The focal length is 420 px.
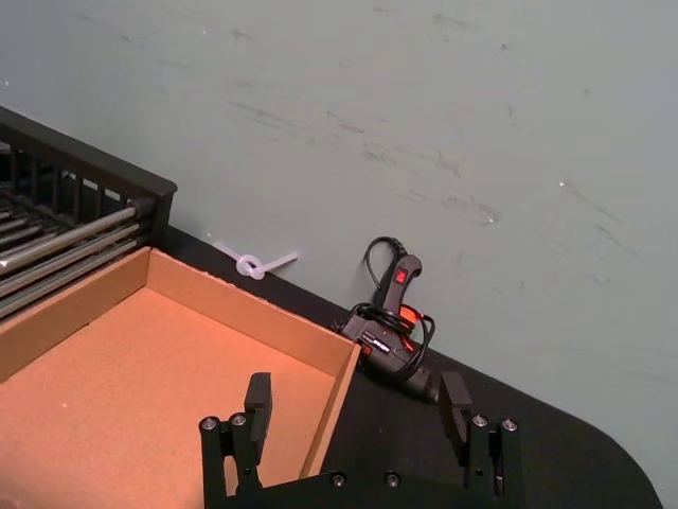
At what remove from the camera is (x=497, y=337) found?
413 millimetres

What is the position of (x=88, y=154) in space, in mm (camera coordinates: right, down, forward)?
(-218, -92, 356)

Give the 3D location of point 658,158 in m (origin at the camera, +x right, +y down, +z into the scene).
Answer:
(0.245, -0.079, 0.319)

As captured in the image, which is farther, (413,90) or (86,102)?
(86,102)

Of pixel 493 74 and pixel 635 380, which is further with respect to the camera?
pixel 635 380

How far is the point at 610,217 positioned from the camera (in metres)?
0.343

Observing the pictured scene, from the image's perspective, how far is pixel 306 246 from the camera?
434 mm

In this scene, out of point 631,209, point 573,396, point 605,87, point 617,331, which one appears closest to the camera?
point 605,87

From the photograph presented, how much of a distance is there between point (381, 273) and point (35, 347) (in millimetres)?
287

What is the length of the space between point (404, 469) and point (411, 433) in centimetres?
3.5

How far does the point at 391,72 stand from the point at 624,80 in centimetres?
17.6

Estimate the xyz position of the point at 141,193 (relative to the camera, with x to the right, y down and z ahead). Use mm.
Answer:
(-166, -56, 344)

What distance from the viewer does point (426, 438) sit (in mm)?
328

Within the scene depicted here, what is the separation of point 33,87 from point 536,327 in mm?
595

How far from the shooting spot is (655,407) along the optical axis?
1.292ft

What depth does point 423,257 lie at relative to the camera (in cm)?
40.3

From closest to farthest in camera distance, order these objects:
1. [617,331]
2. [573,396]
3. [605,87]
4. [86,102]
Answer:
1. [605,87]
2. [617,331]
3. [573,396]
4. [86,102]

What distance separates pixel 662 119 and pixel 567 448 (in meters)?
0.286

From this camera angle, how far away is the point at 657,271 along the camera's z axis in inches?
13.73

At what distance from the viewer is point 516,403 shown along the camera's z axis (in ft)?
1.335

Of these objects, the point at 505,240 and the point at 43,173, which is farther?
the point at 43,173

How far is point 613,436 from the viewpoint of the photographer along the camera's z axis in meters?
0.417

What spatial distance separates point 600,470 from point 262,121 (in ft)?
1.450
